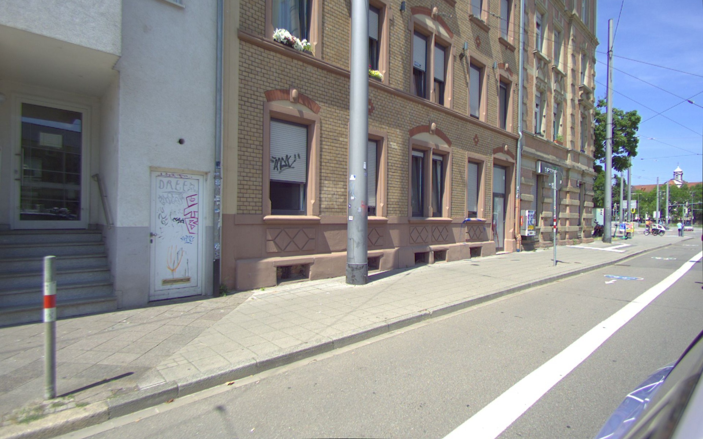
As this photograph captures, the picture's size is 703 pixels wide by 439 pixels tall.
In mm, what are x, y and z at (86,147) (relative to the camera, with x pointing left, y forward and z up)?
(4812, 6721, 1209)

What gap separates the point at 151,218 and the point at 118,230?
0.53 meters

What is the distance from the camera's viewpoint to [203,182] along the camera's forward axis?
641 cm

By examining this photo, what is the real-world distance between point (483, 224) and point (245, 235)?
911cm

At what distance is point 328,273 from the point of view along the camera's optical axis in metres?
8.03

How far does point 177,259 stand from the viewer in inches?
242

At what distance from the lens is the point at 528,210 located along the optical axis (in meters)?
14.8

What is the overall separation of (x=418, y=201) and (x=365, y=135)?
390 centimetres

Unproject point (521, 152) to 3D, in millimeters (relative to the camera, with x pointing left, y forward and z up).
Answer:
(-7091, 14731, 2471)

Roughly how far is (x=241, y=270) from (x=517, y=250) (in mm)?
11609

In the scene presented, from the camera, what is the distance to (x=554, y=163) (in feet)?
55.9

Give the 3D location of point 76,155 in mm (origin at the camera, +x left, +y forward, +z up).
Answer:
(4953, 6653, 1058)

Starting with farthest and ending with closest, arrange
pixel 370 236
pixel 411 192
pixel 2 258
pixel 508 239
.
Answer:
pixel 508 239
pixel 411 192
pixel 370 236
pixel 2 258

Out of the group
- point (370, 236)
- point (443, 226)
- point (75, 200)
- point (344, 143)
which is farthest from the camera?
point (443, 226)

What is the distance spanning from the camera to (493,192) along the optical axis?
13.3 meters

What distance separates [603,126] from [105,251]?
31.2 metres

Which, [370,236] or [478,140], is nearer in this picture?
[370,236]

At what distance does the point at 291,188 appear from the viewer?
9186 millimetres

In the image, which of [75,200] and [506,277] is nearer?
[75,200]

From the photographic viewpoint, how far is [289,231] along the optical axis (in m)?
7.42

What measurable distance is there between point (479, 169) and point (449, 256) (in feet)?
11.9

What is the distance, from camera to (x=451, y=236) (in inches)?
453

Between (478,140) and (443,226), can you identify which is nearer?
(443,226)
